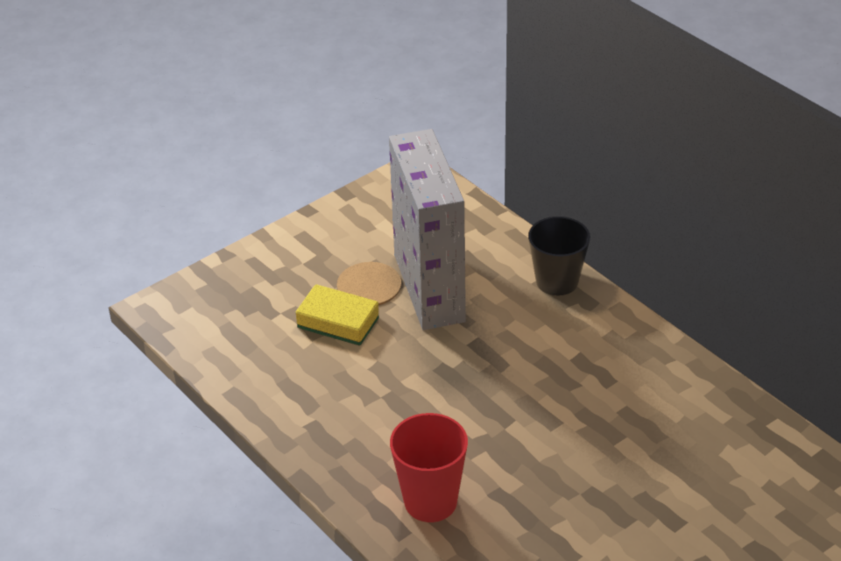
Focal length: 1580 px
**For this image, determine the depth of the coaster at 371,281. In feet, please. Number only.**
6.9

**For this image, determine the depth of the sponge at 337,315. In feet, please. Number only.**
6.6

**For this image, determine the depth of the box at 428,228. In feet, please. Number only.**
6.3

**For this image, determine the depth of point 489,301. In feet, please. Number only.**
6.8

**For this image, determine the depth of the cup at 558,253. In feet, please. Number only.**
6.9

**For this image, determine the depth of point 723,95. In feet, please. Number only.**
6.7

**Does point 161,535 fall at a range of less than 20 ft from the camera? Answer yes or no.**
Yes.

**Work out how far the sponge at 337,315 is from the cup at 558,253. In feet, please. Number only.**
1.0

